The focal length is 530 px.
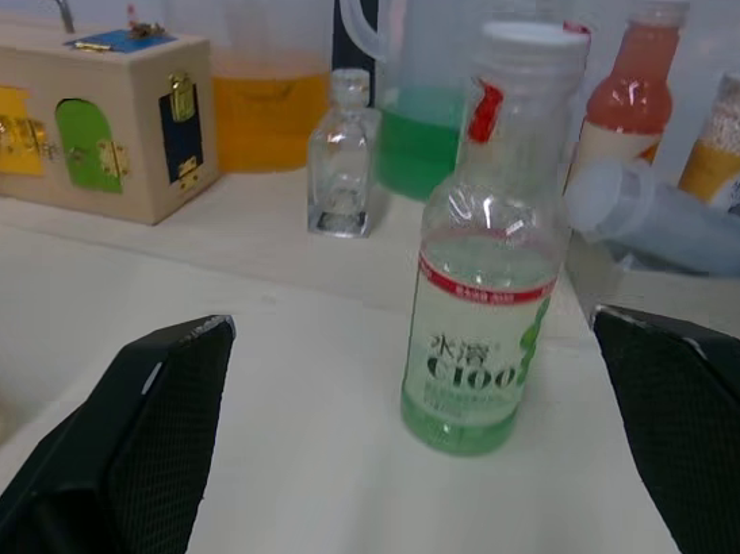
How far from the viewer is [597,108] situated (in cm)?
42.2

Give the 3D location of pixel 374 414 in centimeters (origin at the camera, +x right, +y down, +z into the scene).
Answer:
(0.2, 7.5, 28.8)

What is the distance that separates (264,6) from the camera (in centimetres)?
47.8

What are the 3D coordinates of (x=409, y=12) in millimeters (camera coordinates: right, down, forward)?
(33, -220, 446)

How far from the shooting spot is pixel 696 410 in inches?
2.83

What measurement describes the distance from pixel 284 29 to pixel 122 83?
0.558 feet

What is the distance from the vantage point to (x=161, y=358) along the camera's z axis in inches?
2.78

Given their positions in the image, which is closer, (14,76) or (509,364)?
(509,364)

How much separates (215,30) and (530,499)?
460 mm

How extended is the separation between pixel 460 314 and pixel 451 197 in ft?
0.166

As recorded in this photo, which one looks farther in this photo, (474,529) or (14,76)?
(14,76)

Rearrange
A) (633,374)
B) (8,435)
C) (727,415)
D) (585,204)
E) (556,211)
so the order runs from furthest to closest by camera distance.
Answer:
1. (585,204)
2. (8,435)
3. (556,211)
4. (633,374)
5. (727,415)

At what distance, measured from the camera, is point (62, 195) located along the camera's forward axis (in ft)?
1.491

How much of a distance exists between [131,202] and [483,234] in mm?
334

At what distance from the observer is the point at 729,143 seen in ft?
1.356

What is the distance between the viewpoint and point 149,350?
0.240ft

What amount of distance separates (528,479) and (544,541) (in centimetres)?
3.3

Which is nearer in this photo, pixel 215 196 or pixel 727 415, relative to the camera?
pixel 727 415

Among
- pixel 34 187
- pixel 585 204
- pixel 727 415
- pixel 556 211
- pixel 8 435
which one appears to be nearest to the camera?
pixel 727 415

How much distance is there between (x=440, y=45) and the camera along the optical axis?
17.73 inches

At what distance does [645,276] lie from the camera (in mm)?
339

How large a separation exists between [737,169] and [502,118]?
0.326m

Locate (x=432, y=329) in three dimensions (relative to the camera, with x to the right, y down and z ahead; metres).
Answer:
(0.029, 0.024, 0.245)
